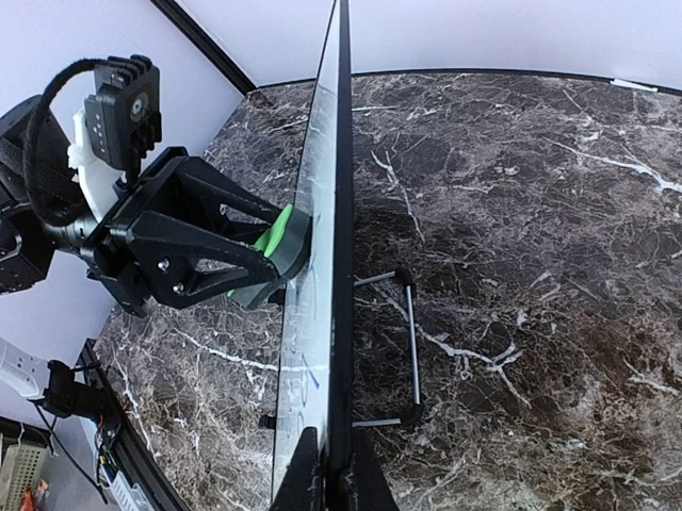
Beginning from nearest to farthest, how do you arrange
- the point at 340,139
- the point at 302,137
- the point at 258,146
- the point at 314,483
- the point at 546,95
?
the point at 314,483, the point at 340,139, the point at 546,95, the point at 302,137, the point at 258,146

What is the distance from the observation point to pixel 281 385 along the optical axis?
0.37 metres

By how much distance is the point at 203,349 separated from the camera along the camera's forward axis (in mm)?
474

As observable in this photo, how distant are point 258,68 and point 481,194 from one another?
0.64m

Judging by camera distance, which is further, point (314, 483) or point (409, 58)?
point (409, 58)

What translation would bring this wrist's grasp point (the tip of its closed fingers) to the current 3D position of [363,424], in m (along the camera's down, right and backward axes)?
(0.103, 0.029, -0.219)

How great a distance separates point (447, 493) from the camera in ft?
0.81

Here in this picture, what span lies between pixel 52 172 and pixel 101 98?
10.0 centimetres

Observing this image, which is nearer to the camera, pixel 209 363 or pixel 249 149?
pixel 209 363

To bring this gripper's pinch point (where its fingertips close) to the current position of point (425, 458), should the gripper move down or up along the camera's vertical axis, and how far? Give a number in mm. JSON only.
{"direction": "down", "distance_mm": 120}

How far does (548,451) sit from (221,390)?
369mm

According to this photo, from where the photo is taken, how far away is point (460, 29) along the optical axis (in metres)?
0.42

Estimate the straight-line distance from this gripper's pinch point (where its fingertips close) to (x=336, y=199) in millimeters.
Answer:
72

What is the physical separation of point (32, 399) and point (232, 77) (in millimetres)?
804

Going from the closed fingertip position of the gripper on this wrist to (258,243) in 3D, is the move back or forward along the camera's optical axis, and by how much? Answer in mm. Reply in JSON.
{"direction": "forward", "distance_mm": 100}

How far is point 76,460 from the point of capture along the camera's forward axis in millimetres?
531

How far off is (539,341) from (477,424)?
0.284 ft

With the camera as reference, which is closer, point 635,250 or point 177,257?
point 177,257

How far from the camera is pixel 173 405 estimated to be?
1.500 ft

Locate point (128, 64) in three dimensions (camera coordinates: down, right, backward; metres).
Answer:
(-0.085, -0.090, -0.129)

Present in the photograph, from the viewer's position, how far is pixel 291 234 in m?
0.18

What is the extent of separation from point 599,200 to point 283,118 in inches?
21.39

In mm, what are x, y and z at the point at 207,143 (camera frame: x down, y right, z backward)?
(-273, -301, -819)

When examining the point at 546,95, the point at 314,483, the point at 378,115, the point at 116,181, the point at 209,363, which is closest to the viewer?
the point at 314,483

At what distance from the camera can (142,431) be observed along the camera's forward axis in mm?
465

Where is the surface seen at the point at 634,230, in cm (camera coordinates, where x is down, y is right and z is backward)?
(-2.4, 27.8, -25.5)

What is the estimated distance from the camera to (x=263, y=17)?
0.59 metres
